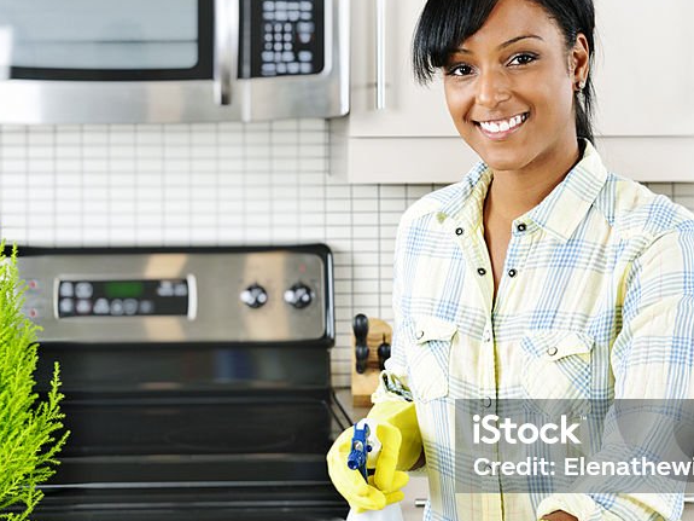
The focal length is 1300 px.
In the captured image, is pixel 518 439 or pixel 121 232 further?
pixel 121 232

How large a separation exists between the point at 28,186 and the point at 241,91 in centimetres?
63

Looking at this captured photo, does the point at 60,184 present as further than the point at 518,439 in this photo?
Yes

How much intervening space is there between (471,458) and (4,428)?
0.75m

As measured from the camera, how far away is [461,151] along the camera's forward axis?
8.21ft

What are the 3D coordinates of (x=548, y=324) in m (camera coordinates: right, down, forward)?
(0.25, 0.08, 1.60)

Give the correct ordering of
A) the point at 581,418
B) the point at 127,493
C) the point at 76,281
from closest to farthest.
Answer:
1. the point at 581,418
2. the point at 127,493
3. the point at 76,281

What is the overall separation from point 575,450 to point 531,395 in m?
0.08

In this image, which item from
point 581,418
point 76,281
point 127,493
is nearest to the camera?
point 581,418

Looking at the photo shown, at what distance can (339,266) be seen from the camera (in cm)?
285

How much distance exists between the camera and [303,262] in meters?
2.77

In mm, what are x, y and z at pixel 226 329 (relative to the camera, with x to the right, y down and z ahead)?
(-253, 144, 2731)

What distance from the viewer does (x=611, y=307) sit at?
1567 millimetres

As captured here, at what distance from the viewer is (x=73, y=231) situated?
2.81m

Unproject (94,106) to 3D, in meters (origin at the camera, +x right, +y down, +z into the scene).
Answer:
(-0.47, -0.28, 2.43)

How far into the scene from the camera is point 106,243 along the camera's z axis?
281cm

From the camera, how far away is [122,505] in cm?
215

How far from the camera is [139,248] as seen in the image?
2.76 meters

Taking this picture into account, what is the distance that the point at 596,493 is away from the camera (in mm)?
1311

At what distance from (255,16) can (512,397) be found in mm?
1099

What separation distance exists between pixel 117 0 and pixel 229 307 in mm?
681

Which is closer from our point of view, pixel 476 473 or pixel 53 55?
pixel 476 473

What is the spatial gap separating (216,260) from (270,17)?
0.56 m
